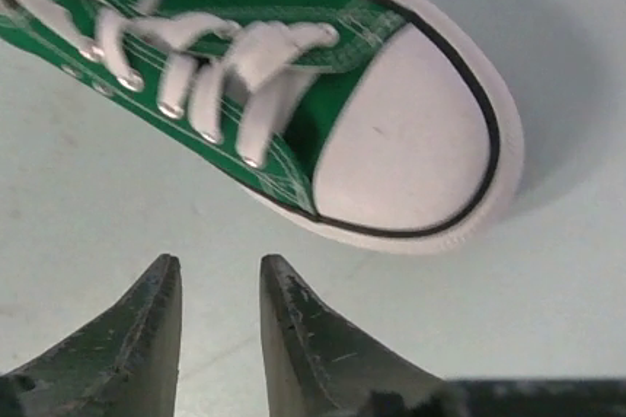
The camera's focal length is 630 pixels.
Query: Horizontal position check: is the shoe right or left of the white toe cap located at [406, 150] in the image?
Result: Left
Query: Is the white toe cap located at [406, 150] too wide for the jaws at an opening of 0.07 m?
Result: No
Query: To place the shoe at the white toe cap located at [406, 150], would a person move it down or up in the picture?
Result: Down
